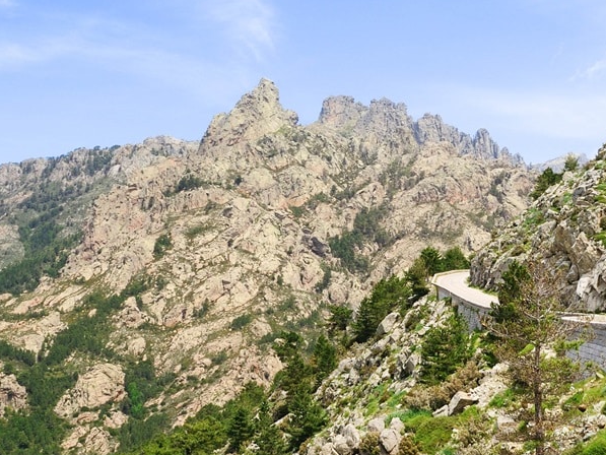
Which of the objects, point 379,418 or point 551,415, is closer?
point 551,415

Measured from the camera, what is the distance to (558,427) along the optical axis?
22254 millimetres

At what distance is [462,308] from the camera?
52.3m

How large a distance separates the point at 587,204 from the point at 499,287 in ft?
63.9

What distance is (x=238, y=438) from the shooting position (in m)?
78.9

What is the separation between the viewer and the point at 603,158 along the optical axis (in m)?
68.2

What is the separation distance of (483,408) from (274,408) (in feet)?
182

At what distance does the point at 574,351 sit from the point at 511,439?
9.17 m

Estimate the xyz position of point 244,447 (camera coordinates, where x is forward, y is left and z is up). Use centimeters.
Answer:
(7551, 648, -2578)

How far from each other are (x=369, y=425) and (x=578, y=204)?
110 ft

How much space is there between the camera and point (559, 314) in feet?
95.8

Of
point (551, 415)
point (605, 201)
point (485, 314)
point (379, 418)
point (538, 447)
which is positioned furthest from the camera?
point (605, 201)

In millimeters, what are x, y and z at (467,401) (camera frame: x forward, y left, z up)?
(32132, -8850, -9196)

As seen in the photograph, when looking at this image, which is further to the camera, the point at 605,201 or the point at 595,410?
the point at 605,201

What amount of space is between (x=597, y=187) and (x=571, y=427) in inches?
1600

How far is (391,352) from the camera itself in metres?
58.0

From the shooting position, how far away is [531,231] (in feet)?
211

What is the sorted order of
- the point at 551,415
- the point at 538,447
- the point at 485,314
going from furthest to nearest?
the point at 485,314
the point at 551,415
the point at 538,447

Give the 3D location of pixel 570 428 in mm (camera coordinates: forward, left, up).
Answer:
(21831, -9901, -7349)

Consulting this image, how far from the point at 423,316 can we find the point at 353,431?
2697 centimetres

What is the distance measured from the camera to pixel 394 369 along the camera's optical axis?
50.4 metres

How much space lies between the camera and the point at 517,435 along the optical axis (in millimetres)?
24281

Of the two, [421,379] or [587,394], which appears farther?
[421,379]
